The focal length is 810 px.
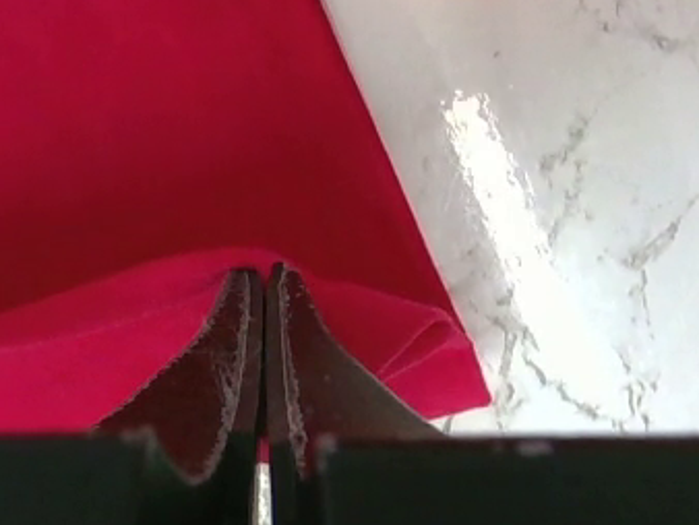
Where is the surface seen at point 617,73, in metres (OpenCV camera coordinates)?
(0.065, -0.046, 0.199)

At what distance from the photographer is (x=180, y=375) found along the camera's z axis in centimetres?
9.6

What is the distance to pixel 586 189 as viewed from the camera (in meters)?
0.207

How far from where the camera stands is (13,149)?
0.204 m

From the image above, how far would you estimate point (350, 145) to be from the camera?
0.203 m

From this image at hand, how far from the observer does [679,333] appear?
0.711 feet

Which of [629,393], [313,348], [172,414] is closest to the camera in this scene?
[172,414]

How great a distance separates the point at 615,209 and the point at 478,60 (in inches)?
2.00

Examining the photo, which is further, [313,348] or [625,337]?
[625,337]

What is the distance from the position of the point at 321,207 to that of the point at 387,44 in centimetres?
4.4

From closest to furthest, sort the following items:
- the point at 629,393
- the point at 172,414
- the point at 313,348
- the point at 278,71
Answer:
the point at 172,414 → the point at 313,348 → the point at 278,71 → the point at 629,393

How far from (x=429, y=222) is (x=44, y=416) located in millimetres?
120

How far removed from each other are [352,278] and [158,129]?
63 millimetres

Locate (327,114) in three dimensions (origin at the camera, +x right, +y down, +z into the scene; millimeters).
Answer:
(-6, -37, 202)

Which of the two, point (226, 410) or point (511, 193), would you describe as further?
point (511, 193)

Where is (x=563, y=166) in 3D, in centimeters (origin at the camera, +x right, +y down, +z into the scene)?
(5.3, -2.4, 20.6)

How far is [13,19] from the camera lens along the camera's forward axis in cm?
19.6

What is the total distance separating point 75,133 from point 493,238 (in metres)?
0.111

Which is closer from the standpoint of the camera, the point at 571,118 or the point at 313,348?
the point at 313,348

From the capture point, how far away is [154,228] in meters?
0.211

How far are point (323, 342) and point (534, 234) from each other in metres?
0.116

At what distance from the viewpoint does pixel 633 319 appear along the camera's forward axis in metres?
0.216

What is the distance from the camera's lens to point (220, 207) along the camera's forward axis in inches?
8.19
